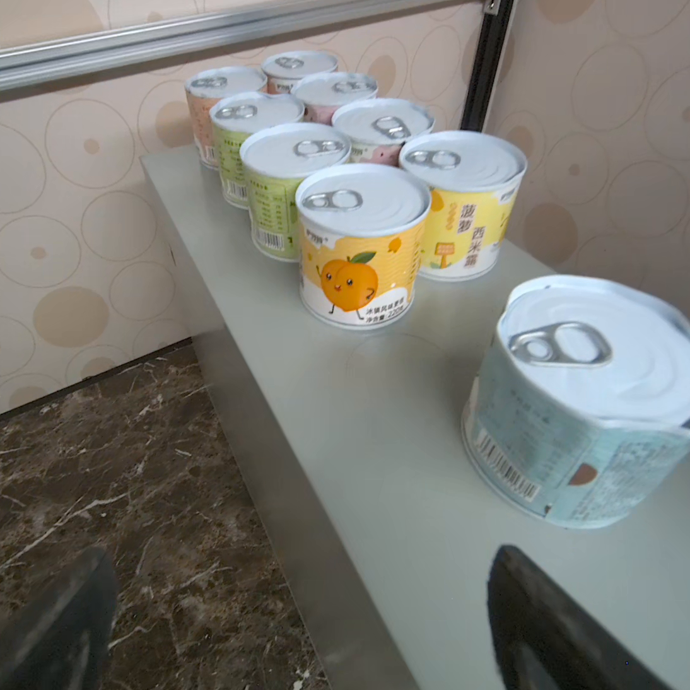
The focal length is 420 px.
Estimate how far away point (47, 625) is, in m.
0.072
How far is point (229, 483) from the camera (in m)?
0.566
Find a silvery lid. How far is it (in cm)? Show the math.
Location: (465, 163)
Opposite edges: (400, 156), (525, 166)
Apparent size = sqrt((525 - 400)**2 + (166 - 156)**2) = 125 px
True size ~ 7.5 cm
Distance from the camera = focal length * true size / apparent size = 420 * 7.5 / 125 = 25.2 cm
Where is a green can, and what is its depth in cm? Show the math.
Location: (285, 152)
Opposite edges: (252, 237), (308, 123)
Apparent size = sqrt((308 - 252)**2 + (237 - 123)**2) = 127 px
True size ~ 8.7 cm
Distance from the camera = focal length * true size / apparent size = 420 * 8.7 / 127 = 28.8 cm
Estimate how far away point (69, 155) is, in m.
0.535
